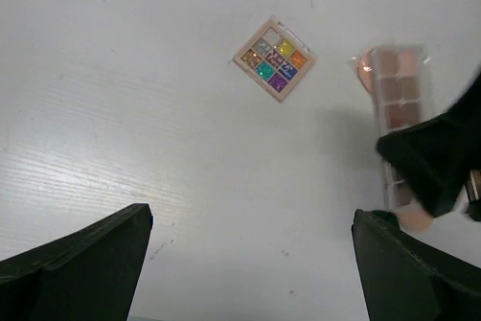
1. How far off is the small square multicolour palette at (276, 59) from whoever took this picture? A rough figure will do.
420 millimetres
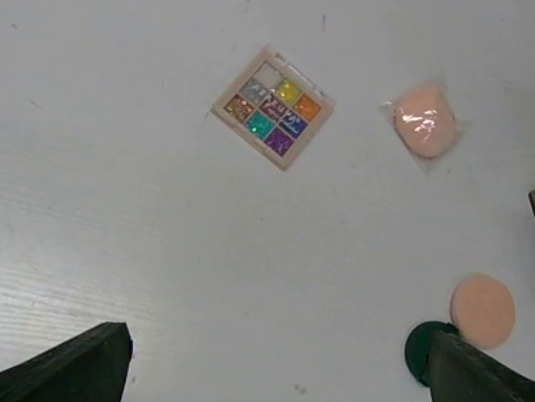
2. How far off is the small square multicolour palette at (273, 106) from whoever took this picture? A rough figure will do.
426 millimetres
